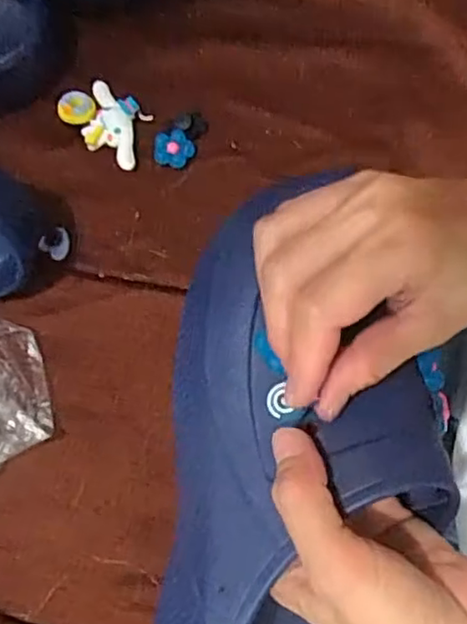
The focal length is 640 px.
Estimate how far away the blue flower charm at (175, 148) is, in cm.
40.3
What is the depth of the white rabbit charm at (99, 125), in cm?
40.8
